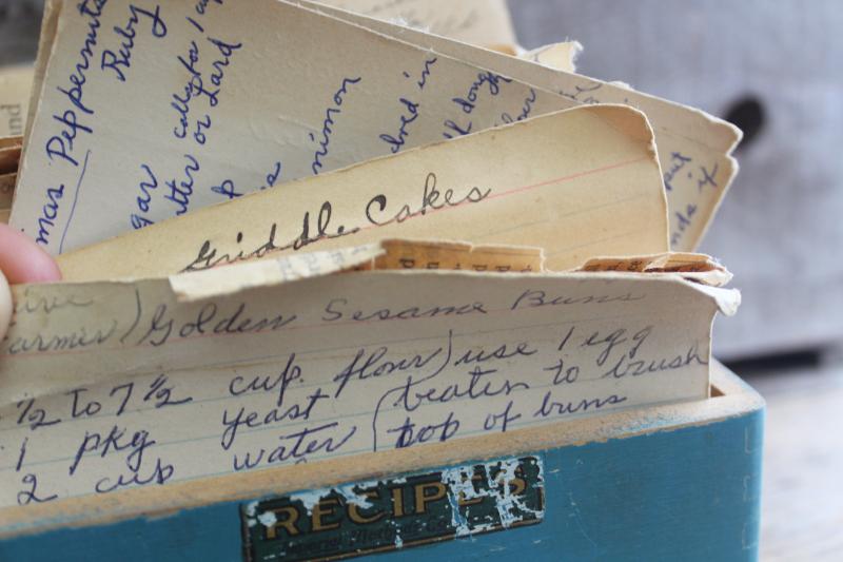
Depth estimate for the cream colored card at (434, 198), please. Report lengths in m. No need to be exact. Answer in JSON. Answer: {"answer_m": 0.23}
